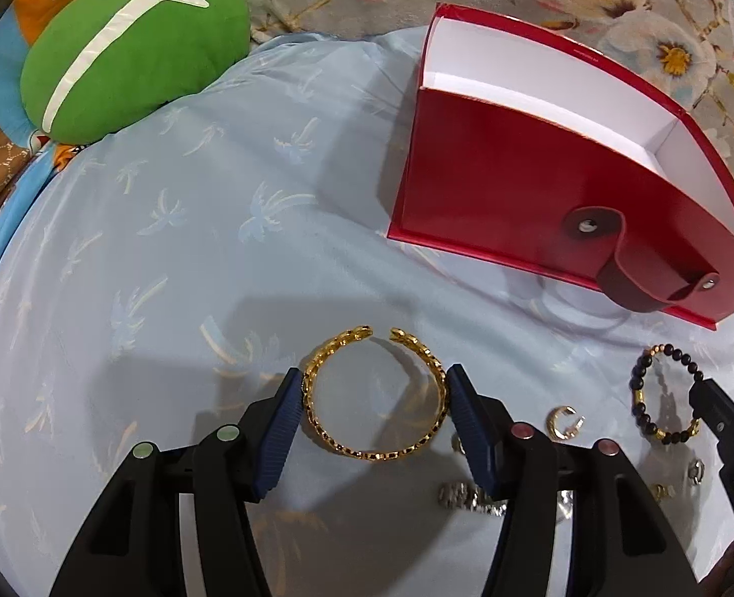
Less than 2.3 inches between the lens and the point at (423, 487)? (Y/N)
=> N
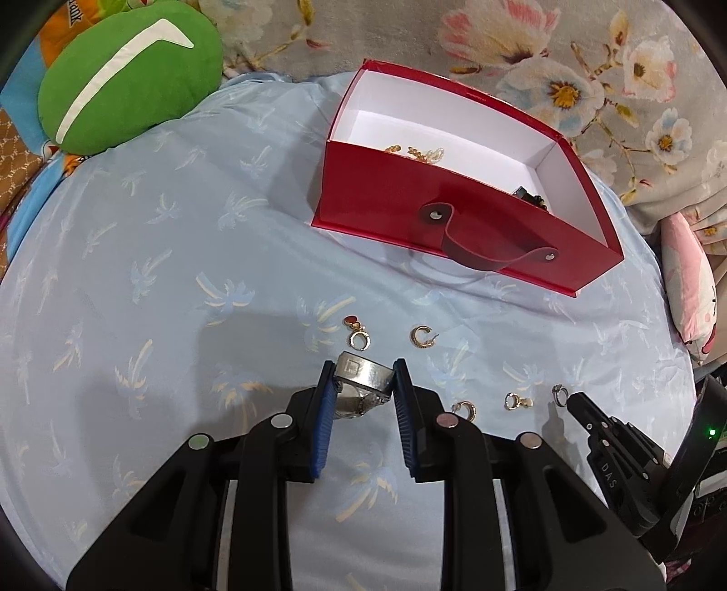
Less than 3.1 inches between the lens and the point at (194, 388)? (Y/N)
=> N
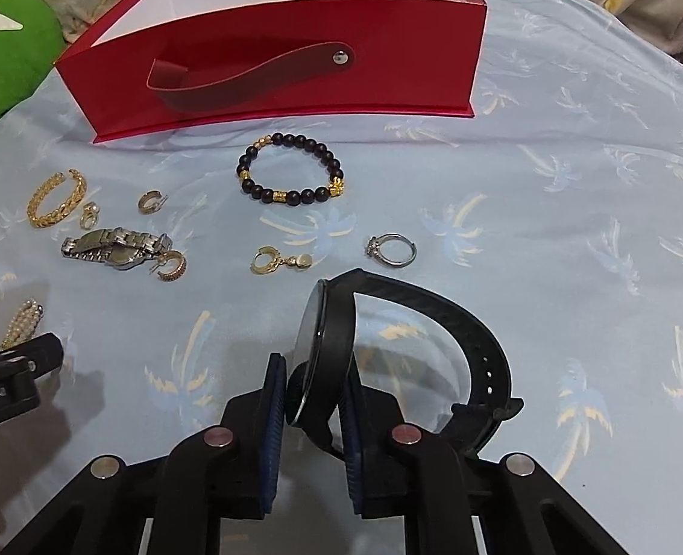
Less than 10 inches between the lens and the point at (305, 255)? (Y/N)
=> Y
